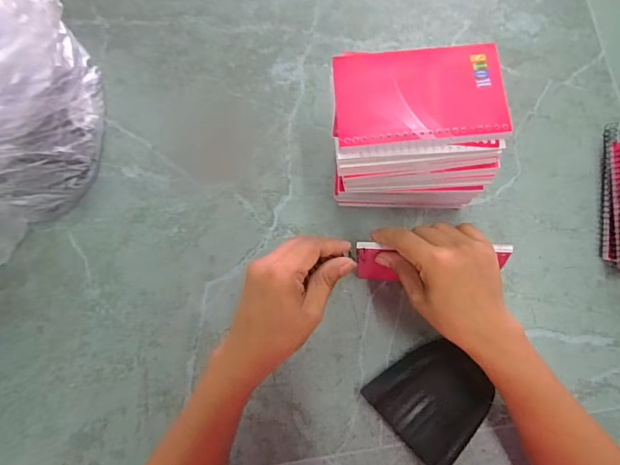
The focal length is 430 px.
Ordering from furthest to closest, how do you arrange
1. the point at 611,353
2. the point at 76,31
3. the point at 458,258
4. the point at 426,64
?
the point at 76,31, the point at 611,353, the point at 426,64, the point at 458,258

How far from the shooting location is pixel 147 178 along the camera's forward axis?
1.642 feet

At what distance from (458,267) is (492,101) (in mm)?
132

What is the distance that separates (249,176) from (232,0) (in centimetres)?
23.1

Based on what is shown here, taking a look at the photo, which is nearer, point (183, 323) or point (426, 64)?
point (426, 64)

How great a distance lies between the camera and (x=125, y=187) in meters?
0.501

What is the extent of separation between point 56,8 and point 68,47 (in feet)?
0.157

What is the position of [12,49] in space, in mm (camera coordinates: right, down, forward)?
(-246, -153, 417)

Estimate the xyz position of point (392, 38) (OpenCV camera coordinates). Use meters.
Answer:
(0.100, -0.223, 0.502)

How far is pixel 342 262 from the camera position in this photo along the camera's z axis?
340 millimetres

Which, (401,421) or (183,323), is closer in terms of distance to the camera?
(401,421)

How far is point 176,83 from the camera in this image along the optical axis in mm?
530

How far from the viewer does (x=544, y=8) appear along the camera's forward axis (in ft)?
1.590

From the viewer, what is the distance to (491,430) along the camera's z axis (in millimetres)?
371

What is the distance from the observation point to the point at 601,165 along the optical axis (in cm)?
41.8

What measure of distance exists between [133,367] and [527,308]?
0.398 m

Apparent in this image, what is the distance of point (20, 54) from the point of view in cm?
42.2

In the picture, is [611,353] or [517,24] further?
[517,24]

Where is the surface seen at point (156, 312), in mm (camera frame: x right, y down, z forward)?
(-152, 84, 458)

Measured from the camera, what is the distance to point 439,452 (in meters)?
0.355

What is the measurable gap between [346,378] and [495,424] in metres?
0.149

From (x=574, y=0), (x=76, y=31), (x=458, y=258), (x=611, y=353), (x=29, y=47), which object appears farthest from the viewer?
(x=76, y=31)

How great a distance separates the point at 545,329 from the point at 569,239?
0.098 m
